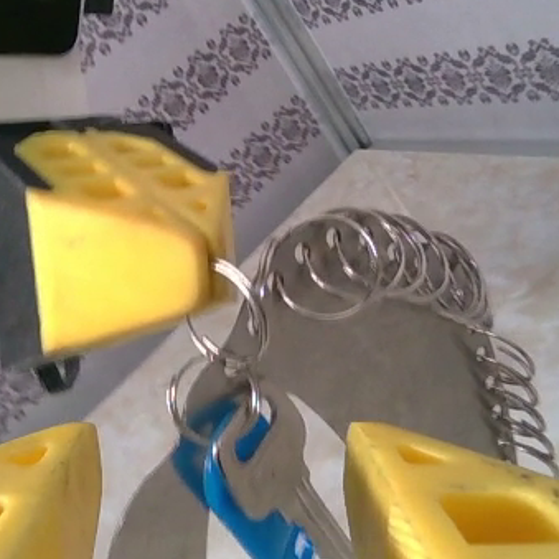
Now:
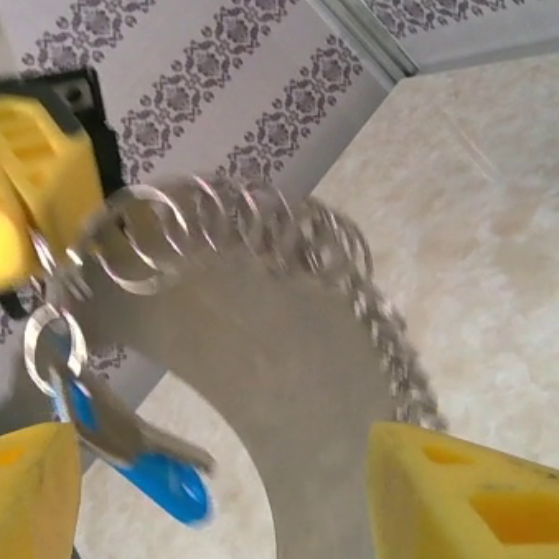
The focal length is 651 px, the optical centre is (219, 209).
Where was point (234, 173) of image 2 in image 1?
hidden
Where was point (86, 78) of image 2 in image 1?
moved
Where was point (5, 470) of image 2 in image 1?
on the gripper
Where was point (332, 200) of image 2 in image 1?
hidden
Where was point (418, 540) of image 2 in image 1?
on the gripper
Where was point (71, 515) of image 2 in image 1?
on the gripper
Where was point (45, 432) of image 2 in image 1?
on the gripper
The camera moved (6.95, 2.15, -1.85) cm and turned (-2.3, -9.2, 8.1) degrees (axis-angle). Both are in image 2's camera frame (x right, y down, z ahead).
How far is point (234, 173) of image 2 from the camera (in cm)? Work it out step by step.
Same point in image 1: hidden, so can't triangulate
Depth by eye ~ 86.2 cm
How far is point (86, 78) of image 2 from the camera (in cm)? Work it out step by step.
Same point in image 1: it moved, so can't triangulate
Depth by eye ~ 23.3 cm
